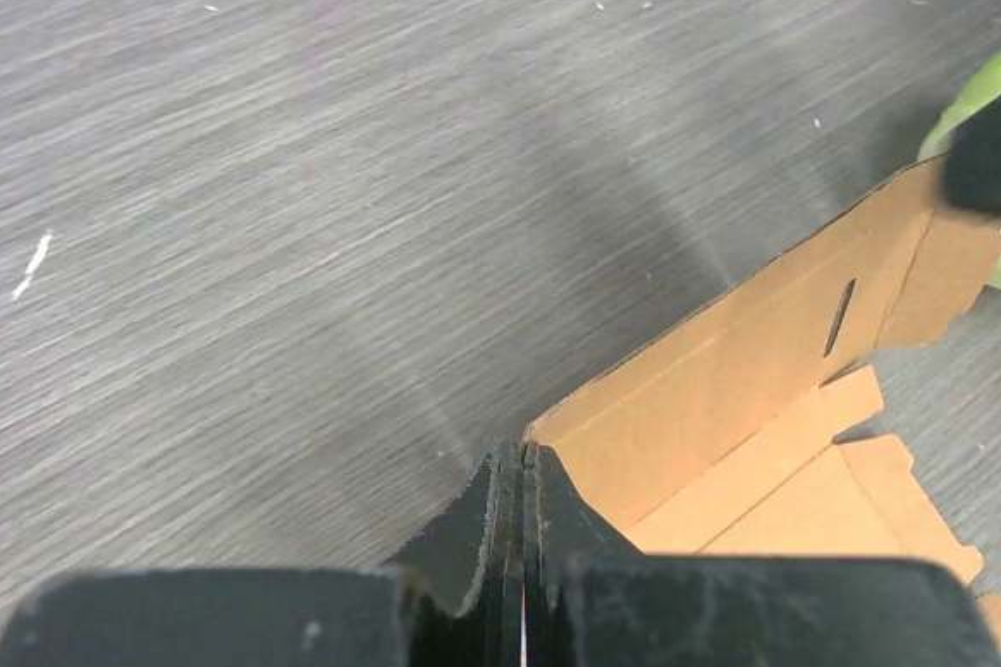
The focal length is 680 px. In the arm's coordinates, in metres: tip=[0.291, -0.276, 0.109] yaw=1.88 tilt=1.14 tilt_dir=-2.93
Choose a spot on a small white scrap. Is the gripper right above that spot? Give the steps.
Small white scrap: pixel (43, 243)
Going straight down, the gripper lands at: (472, 496)
Offset right in the picture ~ -0.145 m
Offset up in the picture ~ 0.080 m
Picture right, in the arm's axes = (cos(yaw), sin(yaw)) = (cos(1.88), sin(1.88)) = (-0.304, 0.953)
Picture up, in the arm's axes = (-sin(yaw), cos(yaw)) = (-0.953, -0.304)
Move = offset right * picture right + offset up * picture up = -0.145 * (-0.304, 0.953) + 0.080 * (-0.953, -0.304) = (-0.032, -0.163) m
Target = tip + move = (0.291, -0.276) + (-0.032, -0.163) = (0.259, -0.439) m
Length of the move = sqrt((-0.032)**2 + (-0.163)**2) = 0.166 m
Lined up (within 0.02 m)? 0.166 >= 0.02, so no
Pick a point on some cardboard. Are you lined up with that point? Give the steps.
Cardboard: pixel (700, 446)
Going straight down, the gripper lands at: (472, 496)
Offset right in the picture ~ 0.076 m
Offset up in the picture ~ 0.017 m
Picture right, in the arm's axes = (cos(yaw), sin(yaw)) = (cos(1.88), sin(1.88)) = (-0.304, 0.953)
Picture up, in the arm's axes = (-sin(yaw), cos(yaw)) = (-0.953, -0.304)
Move = offset right * picture right + offset up * picture up = 0.076 * (-0.304, 0.953) + 0.017 * (-0.953, -0.304) = (-0.039, 0.067) m
Target = tip + move = (0.291, -0.276) + (-0.039, 0.067) = (0.252, -0.209) m
Length of the move = sqrt((-0.039)**2 + 0.067**2) = 0.078 m
Lined up (within 0.02 m)? 0.078 >= 0.02, so no
